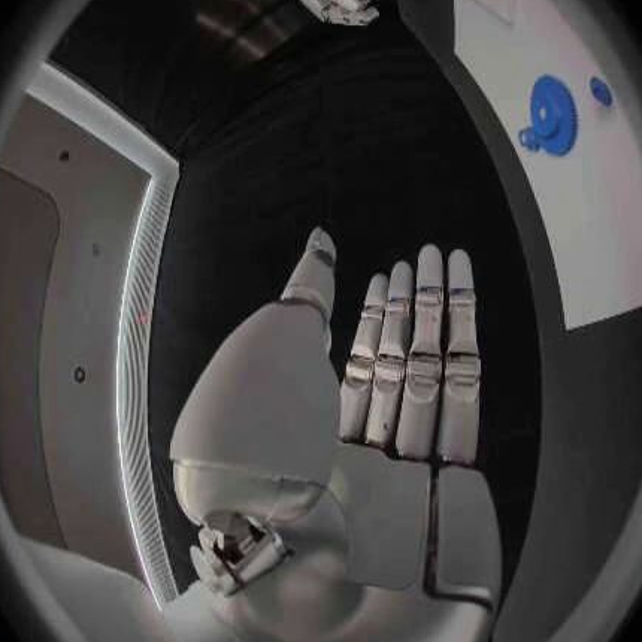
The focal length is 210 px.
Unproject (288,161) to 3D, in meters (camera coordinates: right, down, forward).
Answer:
(-0.136, -0.536, 0.756)

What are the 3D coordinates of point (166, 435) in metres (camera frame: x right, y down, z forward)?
(-0.962, 0.563, 0.973)

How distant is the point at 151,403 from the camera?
1088mm

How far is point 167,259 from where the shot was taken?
112.1cm

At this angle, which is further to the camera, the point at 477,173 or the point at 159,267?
the point at 159,267

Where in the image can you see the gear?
(551, 114)

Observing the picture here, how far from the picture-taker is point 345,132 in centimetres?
65.8

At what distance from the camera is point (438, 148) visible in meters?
0.51

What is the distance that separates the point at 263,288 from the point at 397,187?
1.763ft

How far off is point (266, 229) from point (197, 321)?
50.2cm

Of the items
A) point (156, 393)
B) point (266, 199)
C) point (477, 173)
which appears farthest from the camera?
point (156, 393)

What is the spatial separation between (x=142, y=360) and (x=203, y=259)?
820mm

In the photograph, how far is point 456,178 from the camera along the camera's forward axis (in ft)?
1.59

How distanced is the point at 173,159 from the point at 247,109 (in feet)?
2.49

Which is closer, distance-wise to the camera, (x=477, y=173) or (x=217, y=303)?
(x=477, y=173)

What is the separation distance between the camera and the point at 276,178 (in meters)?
0.77

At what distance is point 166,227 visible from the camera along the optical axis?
1.21m

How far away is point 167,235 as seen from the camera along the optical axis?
3.839ft
